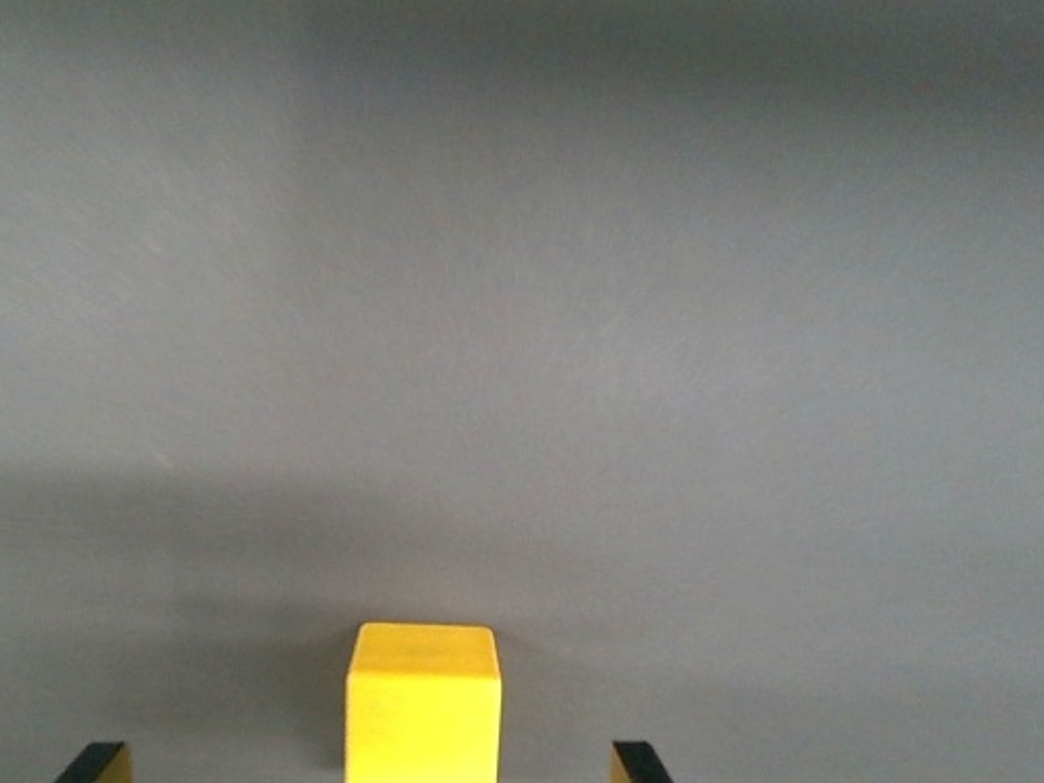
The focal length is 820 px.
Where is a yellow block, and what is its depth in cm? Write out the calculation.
Location: (424, 680)
Endpoints: (346, 716), (499, 723)
Size in the image = √((499 - 346)² + (723 - 716)²) = 153 px
Real size ≈ 4.8 cm
Distance from the camera = focal length × real size / size in the image = 820 × 4.8 / 153 = 25.7 cm
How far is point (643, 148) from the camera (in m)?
0.282
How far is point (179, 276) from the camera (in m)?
0.290
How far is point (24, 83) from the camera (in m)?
0.280
